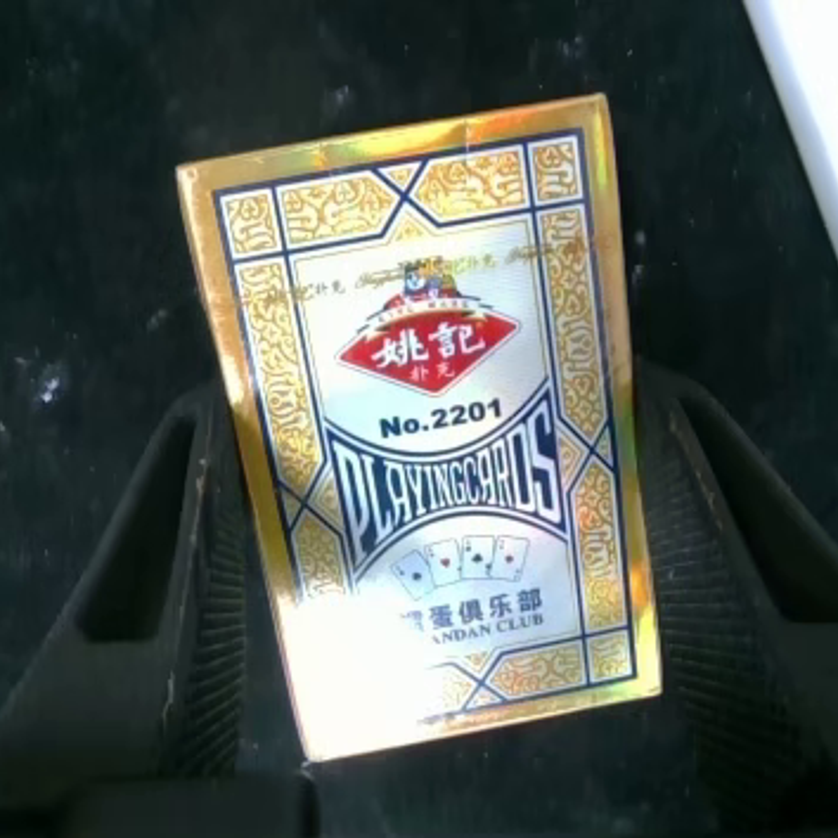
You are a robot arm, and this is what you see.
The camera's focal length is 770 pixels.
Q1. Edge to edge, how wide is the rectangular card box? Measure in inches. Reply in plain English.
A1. About 2.2 inches across.

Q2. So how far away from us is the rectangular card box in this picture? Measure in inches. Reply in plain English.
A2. Around 4.1 inches.

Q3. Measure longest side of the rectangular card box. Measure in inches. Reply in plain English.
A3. 3.6 inches end to end.

